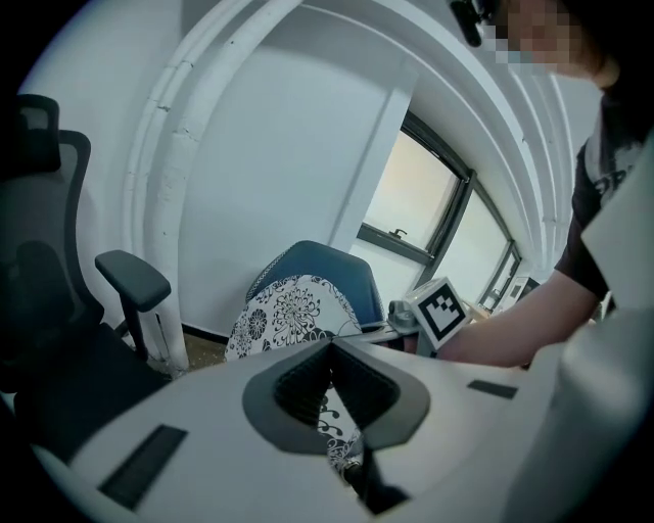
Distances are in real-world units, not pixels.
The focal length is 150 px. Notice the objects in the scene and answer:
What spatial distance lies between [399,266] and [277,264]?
3.359ft

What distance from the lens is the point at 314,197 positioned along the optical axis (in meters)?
0.59

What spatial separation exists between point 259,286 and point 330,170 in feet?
1.64

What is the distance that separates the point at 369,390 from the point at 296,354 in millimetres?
43

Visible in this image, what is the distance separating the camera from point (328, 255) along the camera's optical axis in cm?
50.5

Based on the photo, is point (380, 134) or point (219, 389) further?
point (380, 134)

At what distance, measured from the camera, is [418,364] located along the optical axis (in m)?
0.06

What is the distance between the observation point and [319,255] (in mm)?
497

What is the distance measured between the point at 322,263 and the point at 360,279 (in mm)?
145

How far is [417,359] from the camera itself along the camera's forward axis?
66 mm

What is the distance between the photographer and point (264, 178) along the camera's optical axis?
0.52 metres

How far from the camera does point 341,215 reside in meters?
0.63

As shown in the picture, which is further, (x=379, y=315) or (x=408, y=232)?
(x=408, y=232)

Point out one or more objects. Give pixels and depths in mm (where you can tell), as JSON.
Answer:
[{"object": "blue chair", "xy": [336, 268], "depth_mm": 507}, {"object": "cushion", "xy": [290, 313]}]

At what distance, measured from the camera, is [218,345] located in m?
0.75

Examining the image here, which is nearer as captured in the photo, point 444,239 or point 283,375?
point 283,375

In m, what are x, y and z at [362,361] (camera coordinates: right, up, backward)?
(0.018, -0.053, -0.072)

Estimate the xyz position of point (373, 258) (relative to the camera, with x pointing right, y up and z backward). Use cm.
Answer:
(33.7, 2.0, -110.3)
